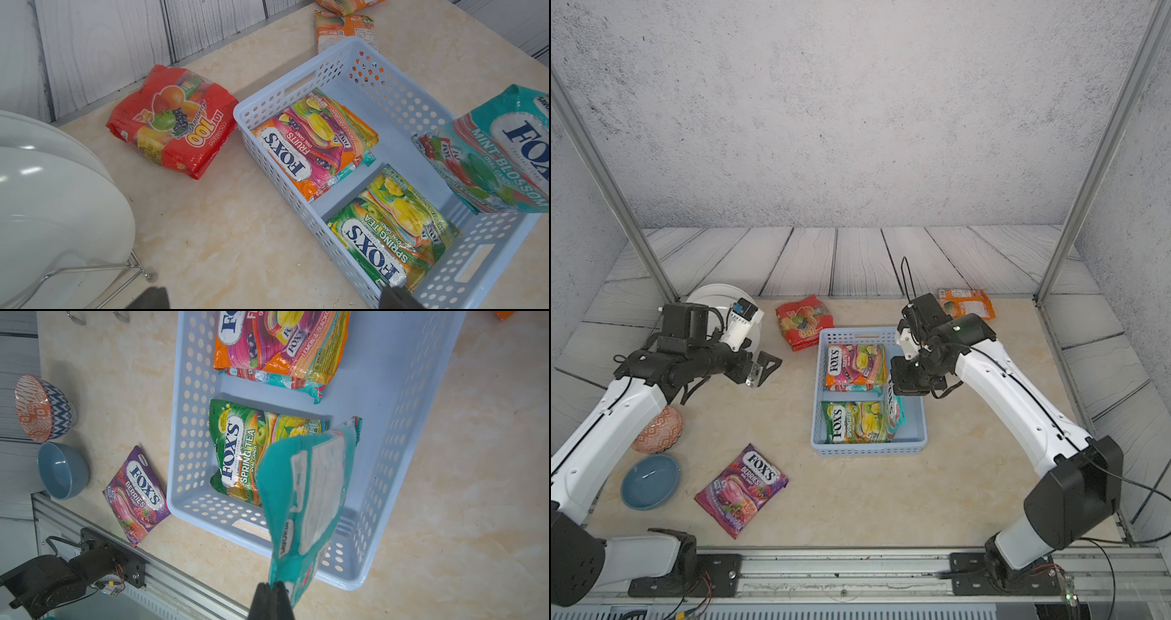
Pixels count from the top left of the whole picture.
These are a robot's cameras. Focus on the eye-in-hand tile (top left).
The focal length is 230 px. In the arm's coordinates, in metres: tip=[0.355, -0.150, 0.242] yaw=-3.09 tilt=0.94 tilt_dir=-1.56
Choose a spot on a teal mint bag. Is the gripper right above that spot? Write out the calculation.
Teal mint bag: at (529, 158)
Where the gripper would land: (258, 288)
Offset right in the image: about 0.235 m
Offset up in the image: about 0.095 m
Image right, in the arm's axes = (cos(yaw), sin(yaw)) = (cos(-3.09), sin(-3.09)) = (-0.999, -0.052)
Image up, in the arm's axes = (-sin(yaw), cos(yaw)) = (0.052, -0.999)
Move = offset right * image right + offset up * image up = 0.235 * (-0.999, -0.052) + 0.095 * (0.052, -0.999) = (-0.230, -0.107) m
Target = tip + move = (0.355, -0.150) + (-0.230, -0.107) = (0.125, -0.257) m
Distance to move = sqrt((-0.230)^2 + (-0.107)^2) = 0.254 m
Lined up (within 0.02 m)? 0.254 >= 0.02, so no
